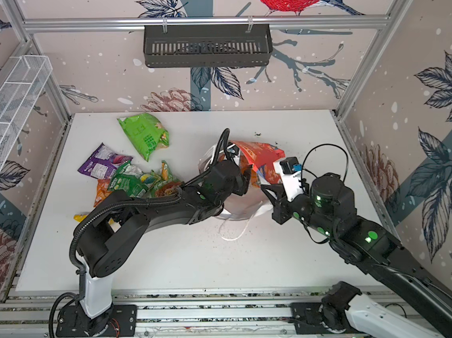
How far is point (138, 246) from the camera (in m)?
0.506
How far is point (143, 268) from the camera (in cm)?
83.9
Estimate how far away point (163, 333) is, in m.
0.728
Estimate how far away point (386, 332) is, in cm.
55.5
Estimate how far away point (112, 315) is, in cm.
74.6
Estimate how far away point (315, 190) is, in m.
0.541
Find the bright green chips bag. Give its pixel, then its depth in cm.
(149, 134), 106.4 cm
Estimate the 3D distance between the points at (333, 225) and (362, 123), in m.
0.752
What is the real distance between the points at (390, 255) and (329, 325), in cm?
34.2
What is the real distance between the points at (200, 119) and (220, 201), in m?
0.577
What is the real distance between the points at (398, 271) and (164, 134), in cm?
79.4
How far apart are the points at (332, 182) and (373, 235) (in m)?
0.111
